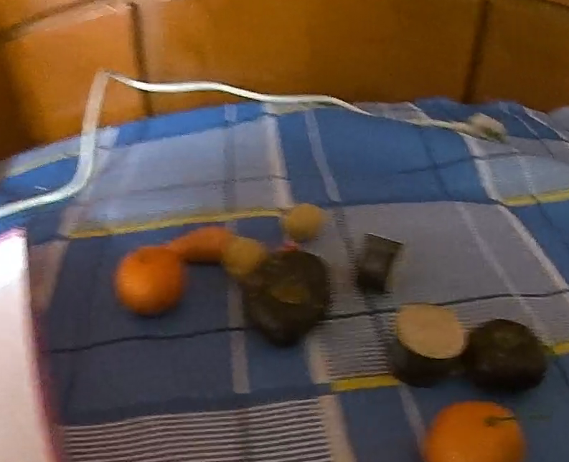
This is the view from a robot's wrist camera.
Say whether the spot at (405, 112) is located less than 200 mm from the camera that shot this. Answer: no
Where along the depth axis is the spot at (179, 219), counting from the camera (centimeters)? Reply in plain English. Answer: The range from the camera to the spot at (179, 219) is 31.8 cm.
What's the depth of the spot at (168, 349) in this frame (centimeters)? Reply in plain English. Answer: The camera sees the spot at (168, 349) at a depth of 22.3 cm.
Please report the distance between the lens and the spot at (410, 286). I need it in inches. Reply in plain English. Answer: The spot at (410, 286) is at a depth of 10.0 in.
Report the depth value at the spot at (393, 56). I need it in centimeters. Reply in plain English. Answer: Relative to the camera, the spot at (393, 56) sits at a depth of 48.6 cm.
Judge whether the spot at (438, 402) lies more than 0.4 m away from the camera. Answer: no
